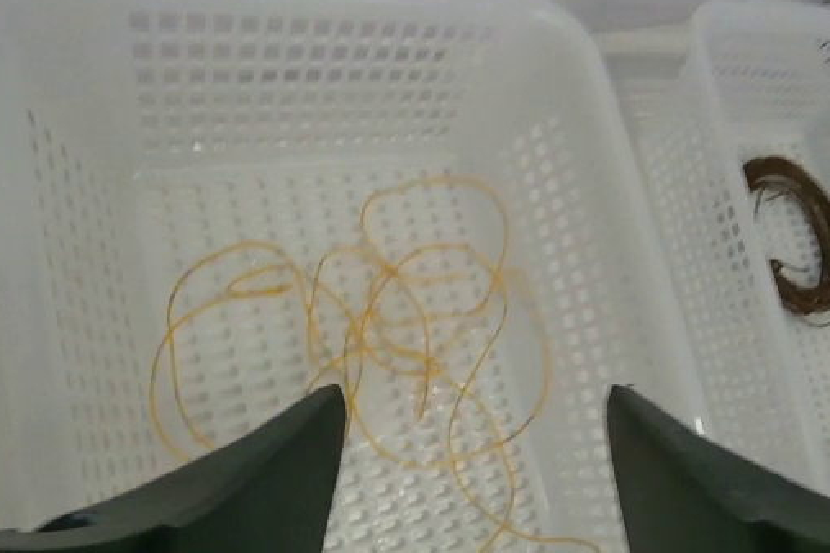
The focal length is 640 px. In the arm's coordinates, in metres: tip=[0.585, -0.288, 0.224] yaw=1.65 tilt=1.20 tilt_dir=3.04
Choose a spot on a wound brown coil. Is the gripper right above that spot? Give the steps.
Wound brown coil: pixel (768, 174)
Going straight down, the gripper lands at: (315, 458)
Gap right in the picture: about 0.335 m
Gap up in the picture: about 0.231 m
Picture right, in the arm's axes = (cos(yaw), sin(yaw)) = (cos(1.65), sin(1.65)) = (-0.079, 0.997)
Picture up, in the arm's axes = (-sin(yaw), cos(yaw)) = (-0.997, -0.079)
Move = gap right * picture right + gap up * picture up = 0.335 * (-0.079, 0.997) + 0.231 * (-0.997, -0.079) = (-0.257, 0.316) m
New position = tip + move = (0.585, -0.288) + (-0.257, 0.316) = (0.328, 0.028) m
Distance to move = sqrt((-0.257)^2 + 0.316^2) = 0.407 m
Lined up (within 0.02 m)? 0.407 >= 0.02, so no
